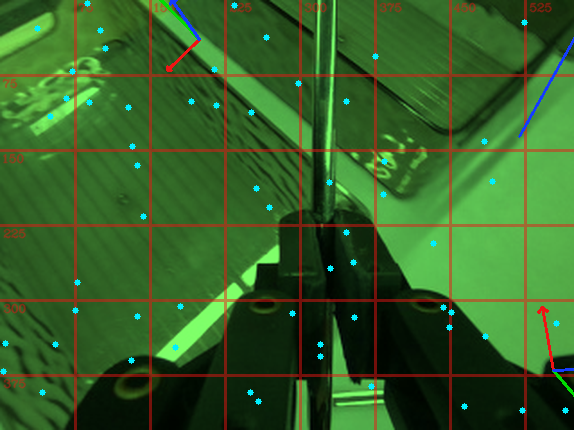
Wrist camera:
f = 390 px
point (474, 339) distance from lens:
2.4 inches
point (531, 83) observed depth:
11.5 inches
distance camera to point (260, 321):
2.6 inches
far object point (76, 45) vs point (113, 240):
point (76, 45)
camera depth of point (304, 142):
10.7 inches
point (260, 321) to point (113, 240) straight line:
8.0 inches
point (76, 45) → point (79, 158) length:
3.7 inches
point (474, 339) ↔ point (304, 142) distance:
8.8 inches
